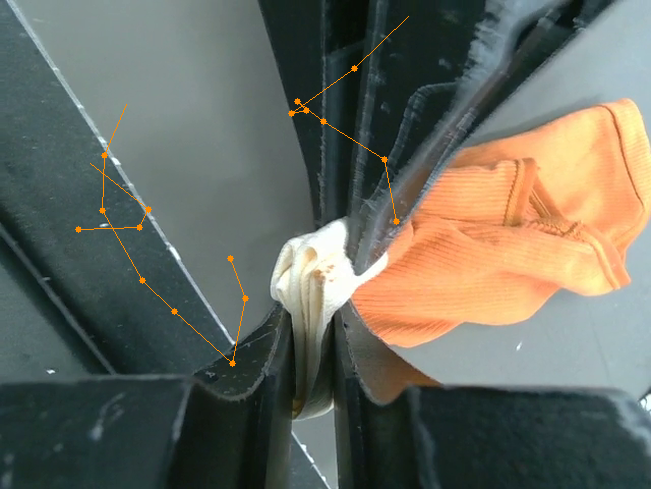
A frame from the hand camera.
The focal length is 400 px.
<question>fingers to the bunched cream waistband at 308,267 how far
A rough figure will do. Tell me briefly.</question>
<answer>Looks like 0.04 m.</answer>
